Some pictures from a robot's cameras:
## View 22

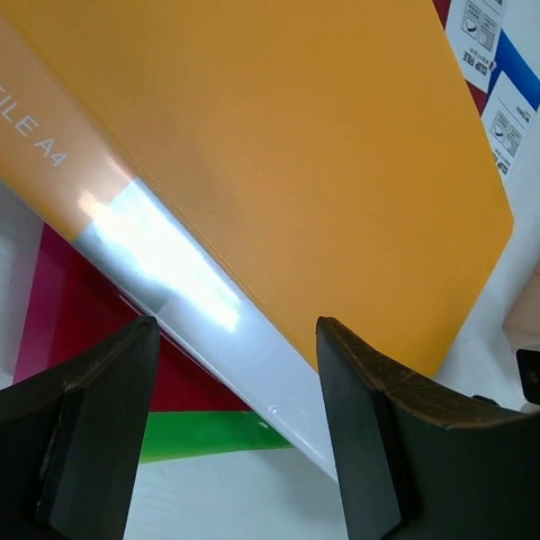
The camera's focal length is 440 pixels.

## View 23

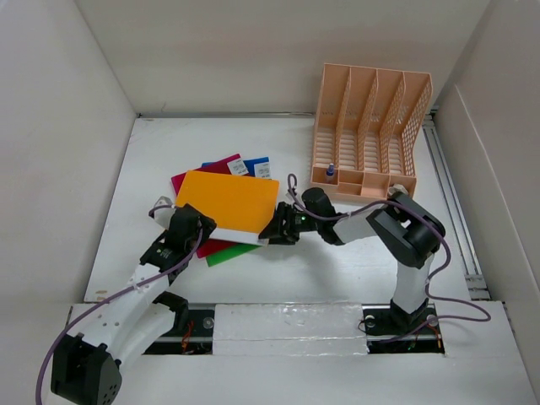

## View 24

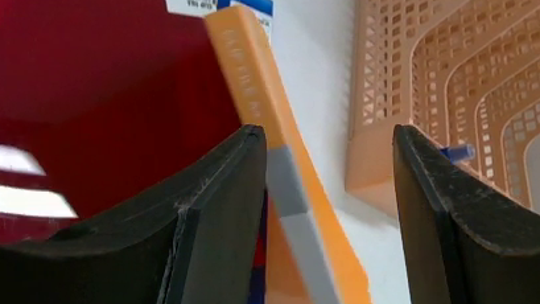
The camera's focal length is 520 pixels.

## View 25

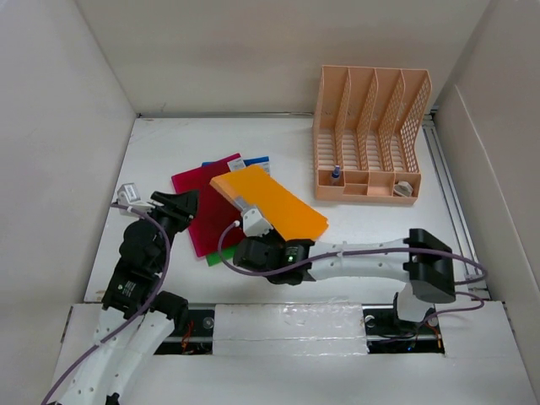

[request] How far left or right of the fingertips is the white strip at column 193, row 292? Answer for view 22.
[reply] left 1.9 centimeters
